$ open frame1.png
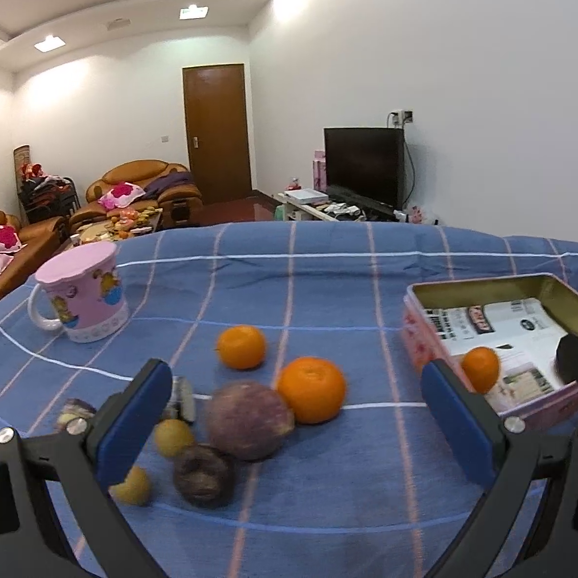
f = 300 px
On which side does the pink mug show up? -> Left.
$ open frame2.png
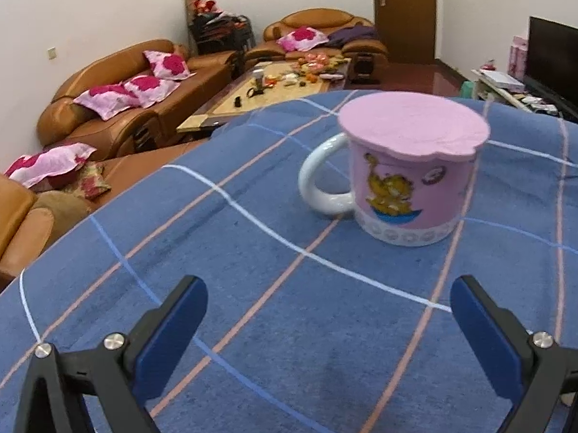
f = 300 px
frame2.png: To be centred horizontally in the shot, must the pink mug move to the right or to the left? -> Left.
